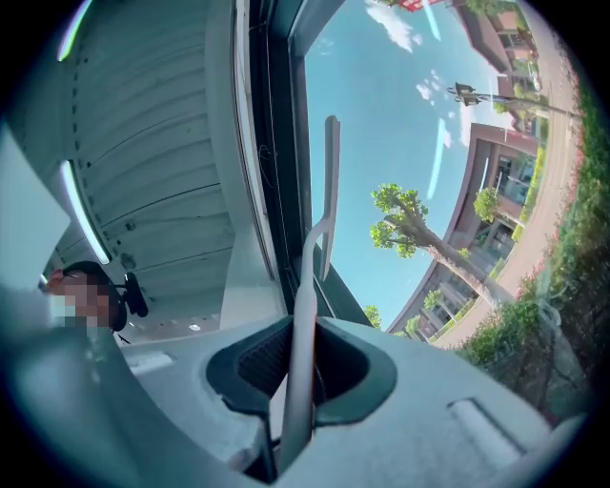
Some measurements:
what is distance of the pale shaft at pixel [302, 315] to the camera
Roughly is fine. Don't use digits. Ten centimetres.
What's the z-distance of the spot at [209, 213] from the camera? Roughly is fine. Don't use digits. One hundred twenty-three centimetres.
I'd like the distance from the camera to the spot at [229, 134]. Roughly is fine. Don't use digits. Seventy-eight centimetres.
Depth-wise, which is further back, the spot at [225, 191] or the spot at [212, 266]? The spot at [212, 266].
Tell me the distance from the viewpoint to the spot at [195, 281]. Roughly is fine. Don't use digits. One hundred fifty-six centimetres.
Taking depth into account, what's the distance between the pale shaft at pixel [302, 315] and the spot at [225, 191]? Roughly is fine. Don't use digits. One hundred twenty-six centimetres.
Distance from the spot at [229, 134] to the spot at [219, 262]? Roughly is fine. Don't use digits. One hundred thirty-two centimetres.
